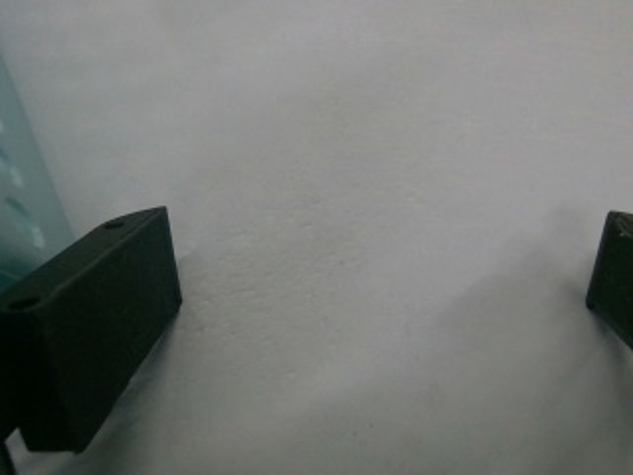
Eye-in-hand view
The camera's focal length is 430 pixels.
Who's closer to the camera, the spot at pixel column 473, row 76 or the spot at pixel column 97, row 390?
The spot at pixel column 97, row 390
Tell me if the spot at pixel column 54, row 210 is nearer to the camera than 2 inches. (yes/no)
No
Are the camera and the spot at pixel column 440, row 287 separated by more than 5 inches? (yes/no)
No
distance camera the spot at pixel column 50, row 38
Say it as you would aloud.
Five inches
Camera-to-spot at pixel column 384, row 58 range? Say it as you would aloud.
Five inches
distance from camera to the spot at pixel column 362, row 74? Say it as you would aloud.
Five inches
